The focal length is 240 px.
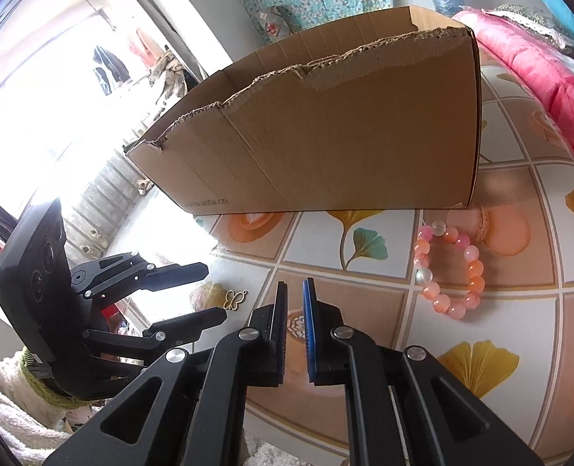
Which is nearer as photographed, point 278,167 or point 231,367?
point 231,367

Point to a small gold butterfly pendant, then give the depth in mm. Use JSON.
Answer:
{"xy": [234, 299], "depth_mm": 178}

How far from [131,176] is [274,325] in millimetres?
2717

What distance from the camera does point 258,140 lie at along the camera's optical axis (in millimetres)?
140

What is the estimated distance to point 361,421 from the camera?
44 millimetres

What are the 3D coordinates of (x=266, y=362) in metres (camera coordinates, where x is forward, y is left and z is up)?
(0.072, 0.007, -0.044)

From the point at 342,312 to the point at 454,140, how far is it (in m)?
0.116

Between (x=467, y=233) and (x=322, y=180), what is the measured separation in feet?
0.340

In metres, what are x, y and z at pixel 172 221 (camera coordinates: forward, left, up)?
(0.307, 0.162, 0.016)

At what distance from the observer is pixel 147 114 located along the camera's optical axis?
2116 millimetres

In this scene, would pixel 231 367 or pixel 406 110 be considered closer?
pixel 231 367

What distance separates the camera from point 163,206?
35.1cm

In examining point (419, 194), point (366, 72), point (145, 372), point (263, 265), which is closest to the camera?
point (145, 372)

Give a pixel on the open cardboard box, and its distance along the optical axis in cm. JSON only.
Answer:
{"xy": [334, 142], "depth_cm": 12.4}

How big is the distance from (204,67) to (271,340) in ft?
6.658

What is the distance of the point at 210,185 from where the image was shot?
0.207 metres

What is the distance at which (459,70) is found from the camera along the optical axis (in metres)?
0.061

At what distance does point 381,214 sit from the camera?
0.160 meters

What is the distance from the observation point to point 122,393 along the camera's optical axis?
0.151 feet
